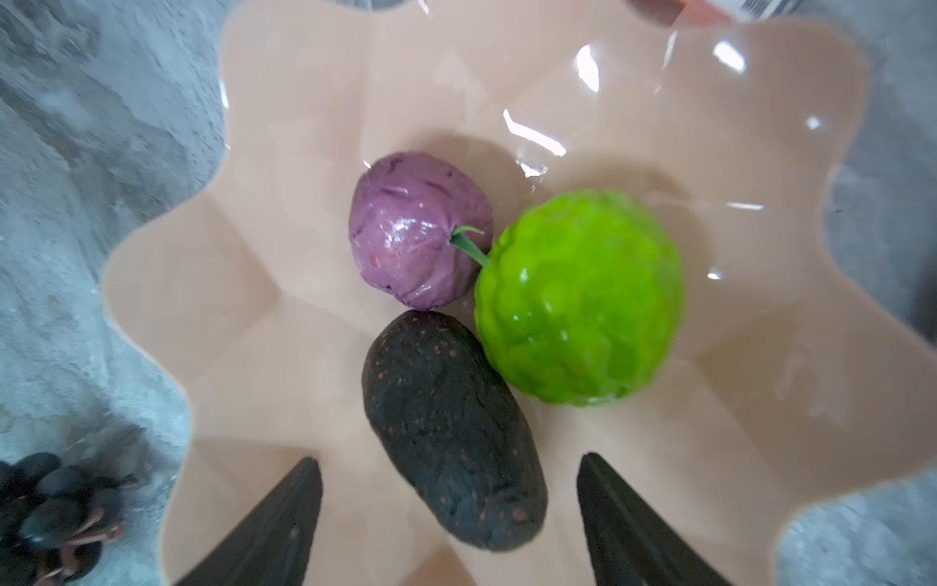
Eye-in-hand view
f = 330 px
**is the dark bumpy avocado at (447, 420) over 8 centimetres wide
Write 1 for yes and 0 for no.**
0

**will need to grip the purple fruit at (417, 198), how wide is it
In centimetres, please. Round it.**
4

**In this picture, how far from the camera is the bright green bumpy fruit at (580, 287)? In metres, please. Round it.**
0.09

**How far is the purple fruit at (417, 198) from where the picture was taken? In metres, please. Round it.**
0.11

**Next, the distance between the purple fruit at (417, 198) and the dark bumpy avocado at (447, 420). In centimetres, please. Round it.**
7

